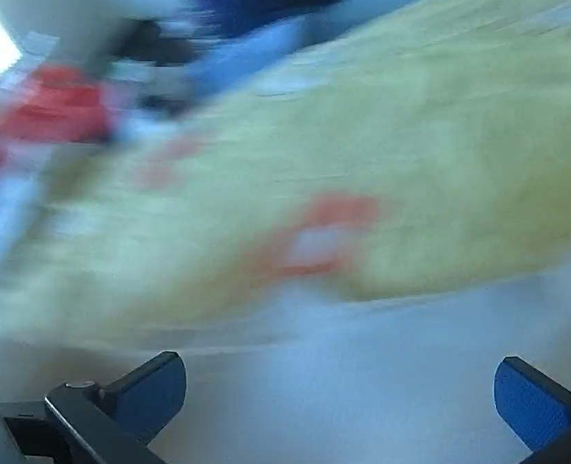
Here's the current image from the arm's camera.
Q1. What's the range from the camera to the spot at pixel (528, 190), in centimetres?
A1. 24.9 centimetres

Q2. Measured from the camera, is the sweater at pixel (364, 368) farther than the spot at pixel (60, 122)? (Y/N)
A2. N

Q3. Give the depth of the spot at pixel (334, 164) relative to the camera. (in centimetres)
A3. 39.2 centimetres

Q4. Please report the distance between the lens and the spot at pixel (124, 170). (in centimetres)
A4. 75.7 centimetres

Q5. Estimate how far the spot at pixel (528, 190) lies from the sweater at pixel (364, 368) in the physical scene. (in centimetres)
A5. 12.8 centimetres

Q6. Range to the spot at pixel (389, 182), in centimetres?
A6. 33.2 centimetres

